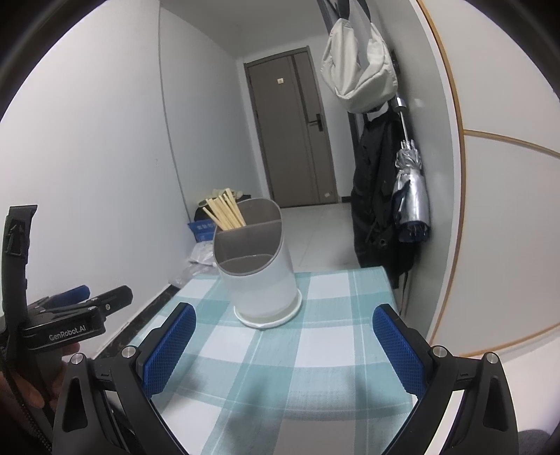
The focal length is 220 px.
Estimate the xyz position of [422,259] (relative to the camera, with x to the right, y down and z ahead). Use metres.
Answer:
(0.342, 0.042, 0.463)

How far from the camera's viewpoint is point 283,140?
238.9 cm

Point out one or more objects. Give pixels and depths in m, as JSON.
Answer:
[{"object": "chopsticks", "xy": [226, 214], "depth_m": 0.334}]

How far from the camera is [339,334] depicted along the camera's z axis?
27.1 centimetres

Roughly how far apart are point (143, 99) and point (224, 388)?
154.0 centimetres

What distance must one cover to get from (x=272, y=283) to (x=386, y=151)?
0.39 meters

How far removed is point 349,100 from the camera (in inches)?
15.68

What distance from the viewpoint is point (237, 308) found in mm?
318

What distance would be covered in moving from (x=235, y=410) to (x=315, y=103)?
8.602 ft

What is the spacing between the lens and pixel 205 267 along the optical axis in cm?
125.2

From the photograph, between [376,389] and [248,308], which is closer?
[376,389]

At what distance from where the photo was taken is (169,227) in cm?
123.3

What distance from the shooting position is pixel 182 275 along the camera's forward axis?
48.09 inches

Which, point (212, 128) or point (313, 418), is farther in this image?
point (212, 128)

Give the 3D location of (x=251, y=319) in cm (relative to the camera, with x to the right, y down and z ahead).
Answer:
(-5.3, 11.6, 31.0)

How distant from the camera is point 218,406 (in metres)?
0.19

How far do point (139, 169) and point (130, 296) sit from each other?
119.5 centimetres

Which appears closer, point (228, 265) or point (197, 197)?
point (228, 265)
